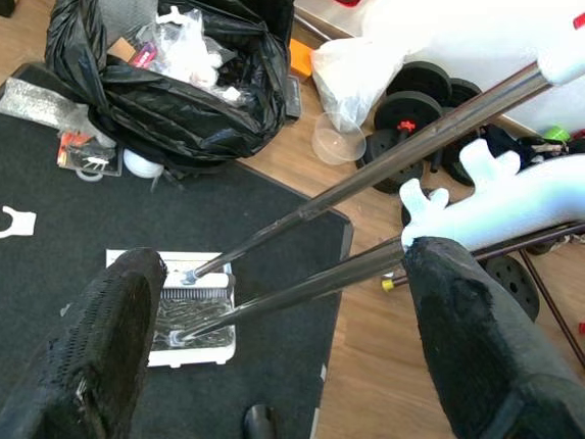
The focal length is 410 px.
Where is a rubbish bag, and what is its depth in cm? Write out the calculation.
Pixel: (166, 119)
Edge pixels: (46, 48), (287, 68)
Apparent size = √((287 - 46)² + (68 - 48)²) = 242 px
Actual size ≈ 49.4 cm
Depth = focal length × actual size / apparent size = 410 × 49.4 / 242 = 83.7 cm
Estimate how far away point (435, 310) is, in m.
0.09
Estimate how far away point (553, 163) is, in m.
0.17
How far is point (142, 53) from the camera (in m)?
0.92
